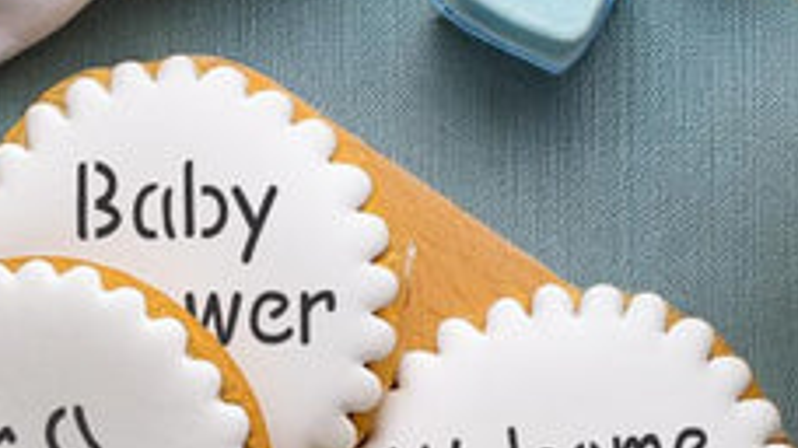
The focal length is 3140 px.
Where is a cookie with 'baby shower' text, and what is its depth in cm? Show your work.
Pixel: (211, 232)
Edges: (36, 103), (386, 362)
Apparent size = sqrt((386 - 36)^2 + (362 - 103)^2) = 435 px
Actual size: about 5.9 cm
Depth = focal length * actual size / apparent size = 3140 * 5.9 / 435 = 42.6 cm
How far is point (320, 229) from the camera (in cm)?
42.4
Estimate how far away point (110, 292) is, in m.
0.415
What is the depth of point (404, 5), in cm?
44.8
